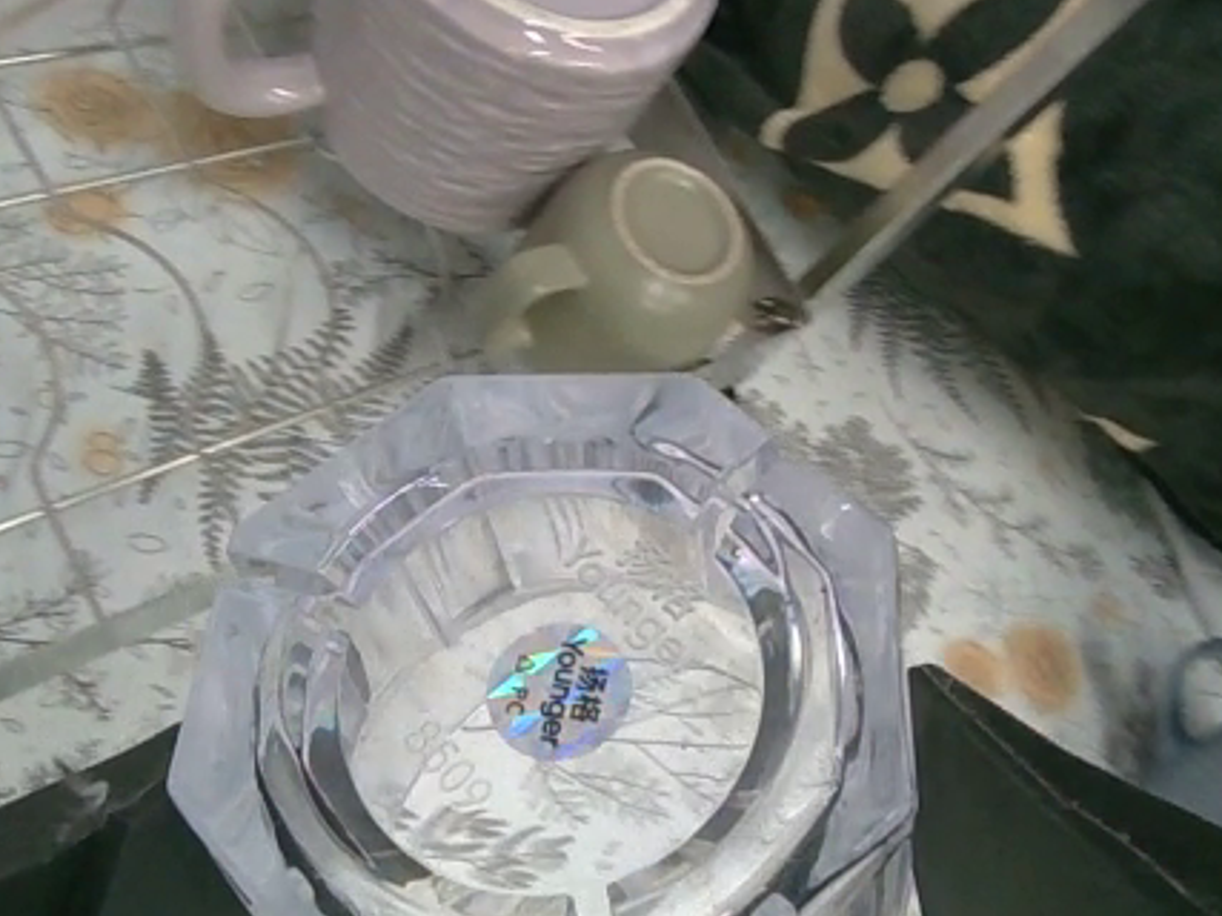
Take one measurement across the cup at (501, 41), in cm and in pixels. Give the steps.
Physical size ~ 12.9 cm
Opposite edges: (176, 41), (693, 41)
Apparent size = 693 - 176 = 517 px
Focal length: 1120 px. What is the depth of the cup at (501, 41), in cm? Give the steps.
Distance = focal length * physical size / apparent size = 1120 * 12.9 / 517 = 27.9 cm
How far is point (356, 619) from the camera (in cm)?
9.8
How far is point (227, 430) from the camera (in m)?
0.34
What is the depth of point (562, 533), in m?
0.10
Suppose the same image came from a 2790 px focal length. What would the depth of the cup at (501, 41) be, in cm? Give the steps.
Distance = focal length * physical size / apparent size = 2790 * 12.9 / 517 = 69.6 cm
